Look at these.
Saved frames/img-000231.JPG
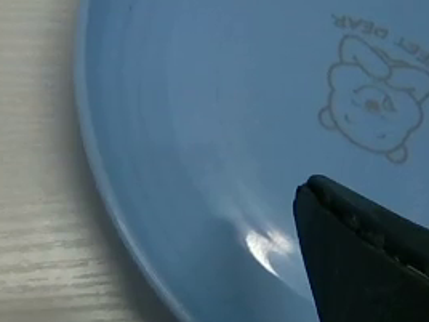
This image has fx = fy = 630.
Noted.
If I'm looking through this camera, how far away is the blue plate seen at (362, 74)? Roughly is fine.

Approx. 22 cm

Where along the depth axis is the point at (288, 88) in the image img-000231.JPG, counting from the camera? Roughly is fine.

Approx. 21 cm

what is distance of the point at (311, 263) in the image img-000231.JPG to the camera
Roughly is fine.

Approx. 15 cm

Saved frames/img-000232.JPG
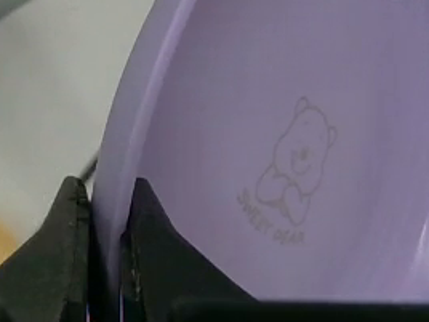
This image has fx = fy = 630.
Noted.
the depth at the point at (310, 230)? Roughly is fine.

Approx. 19 cm

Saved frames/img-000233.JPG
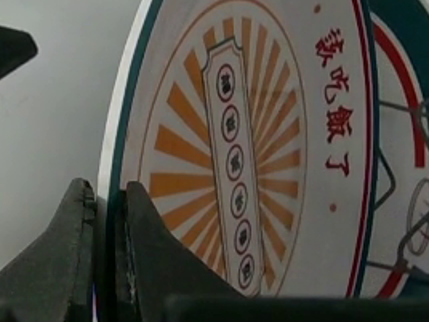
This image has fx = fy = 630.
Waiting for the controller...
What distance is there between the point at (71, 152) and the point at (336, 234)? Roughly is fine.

Approx. 49 cm

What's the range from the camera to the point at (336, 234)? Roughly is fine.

Approx. 26 cm

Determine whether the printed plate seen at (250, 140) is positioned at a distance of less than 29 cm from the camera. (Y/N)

Y

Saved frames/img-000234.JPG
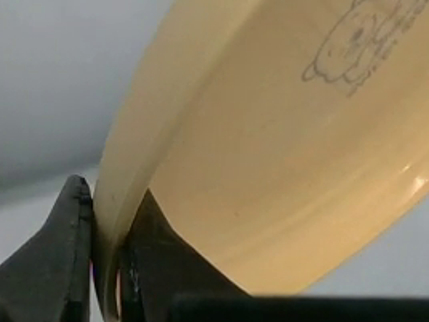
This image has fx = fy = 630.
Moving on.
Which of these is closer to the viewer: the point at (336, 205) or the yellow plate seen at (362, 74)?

The yellow plate seen at (362, 74)

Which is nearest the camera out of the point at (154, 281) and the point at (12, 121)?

The point at (154, 281)

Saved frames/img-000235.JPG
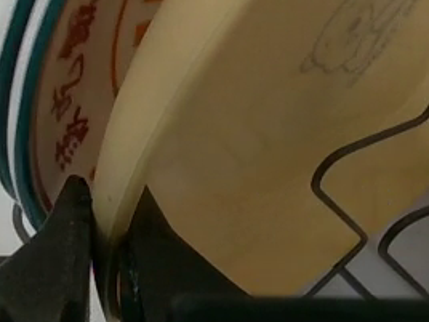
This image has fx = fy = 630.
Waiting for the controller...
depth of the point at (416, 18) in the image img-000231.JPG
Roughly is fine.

Approx. 23 cm

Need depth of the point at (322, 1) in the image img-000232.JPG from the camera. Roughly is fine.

Approx. 17 cm

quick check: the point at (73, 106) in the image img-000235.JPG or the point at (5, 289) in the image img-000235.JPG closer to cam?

The point at (5, 289) in the image img-000235.JPG

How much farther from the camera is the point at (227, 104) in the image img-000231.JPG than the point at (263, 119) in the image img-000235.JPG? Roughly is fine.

4 cm

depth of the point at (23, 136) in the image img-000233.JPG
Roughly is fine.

Approx. 67 cm

